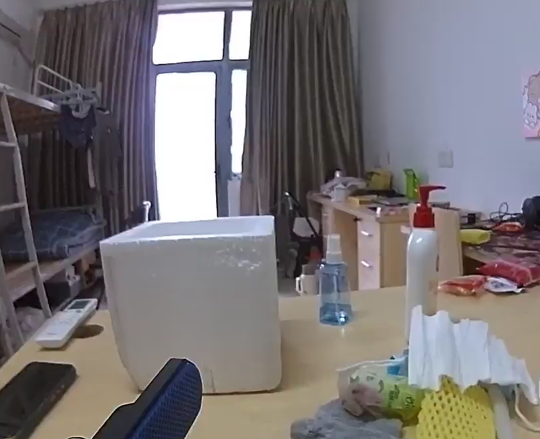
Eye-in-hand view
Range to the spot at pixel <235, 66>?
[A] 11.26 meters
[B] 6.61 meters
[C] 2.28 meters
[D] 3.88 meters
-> [D]
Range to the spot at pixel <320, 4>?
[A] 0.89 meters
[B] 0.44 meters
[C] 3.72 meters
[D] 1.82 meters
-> [C]
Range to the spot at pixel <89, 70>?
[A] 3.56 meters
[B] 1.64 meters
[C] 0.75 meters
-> [A]
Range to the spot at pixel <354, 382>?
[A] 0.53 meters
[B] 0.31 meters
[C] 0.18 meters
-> [B]
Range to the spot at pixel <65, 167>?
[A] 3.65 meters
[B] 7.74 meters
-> [A]
